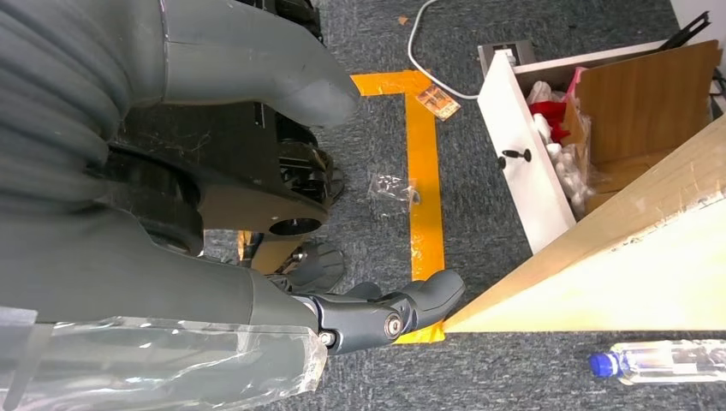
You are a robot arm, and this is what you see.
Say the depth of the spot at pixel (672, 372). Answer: 0.585 metres.
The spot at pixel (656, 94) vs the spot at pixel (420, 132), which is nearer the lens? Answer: The spot at pixel (656, 94).
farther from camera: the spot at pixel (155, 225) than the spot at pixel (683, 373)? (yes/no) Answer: No.
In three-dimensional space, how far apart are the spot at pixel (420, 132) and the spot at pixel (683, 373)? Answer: 0.632 metres.
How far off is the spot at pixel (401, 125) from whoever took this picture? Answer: 0.846 metres.
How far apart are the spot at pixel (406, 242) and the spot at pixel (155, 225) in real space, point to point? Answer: 0.600 metres.
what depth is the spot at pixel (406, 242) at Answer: 0.753 metres.
